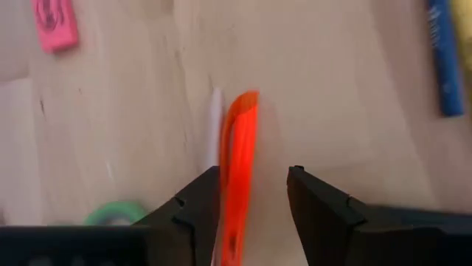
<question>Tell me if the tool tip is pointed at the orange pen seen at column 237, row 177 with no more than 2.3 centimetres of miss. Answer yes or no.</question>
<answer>Yes</answer>
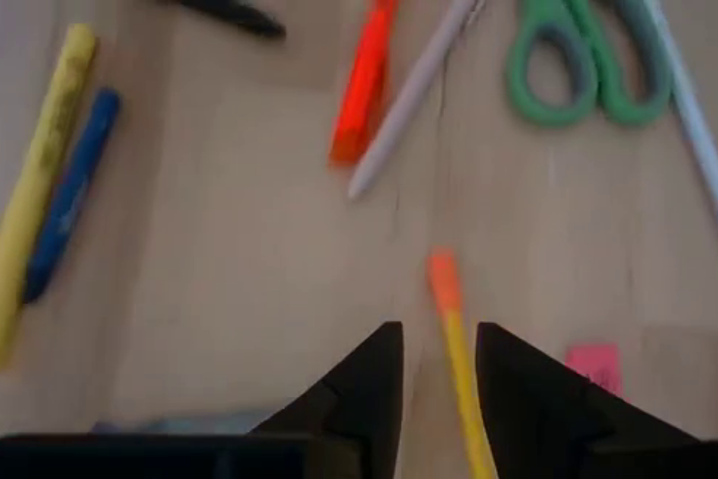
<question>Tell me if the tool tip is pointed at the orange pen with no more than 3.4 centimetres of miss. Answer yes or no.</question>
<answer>No</answer>
